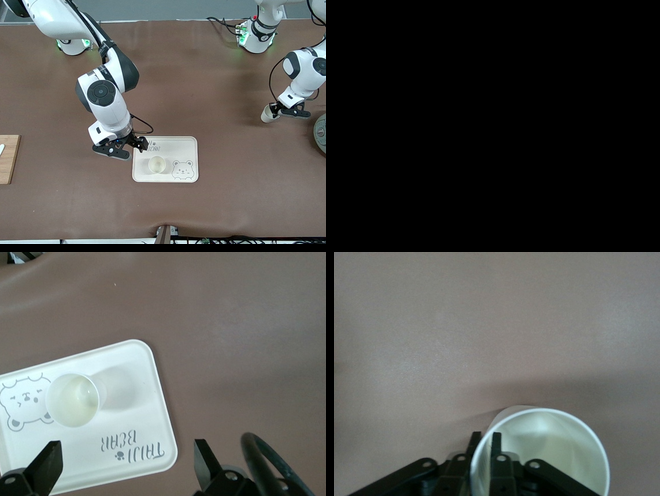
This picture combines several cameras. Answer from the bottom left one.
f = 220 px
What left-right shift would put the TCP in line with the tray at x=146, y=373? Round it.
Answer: Right: 2 cm
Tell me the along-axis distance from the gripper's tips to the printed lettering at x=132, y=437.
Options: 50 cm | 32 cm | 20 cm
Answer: 20 cm
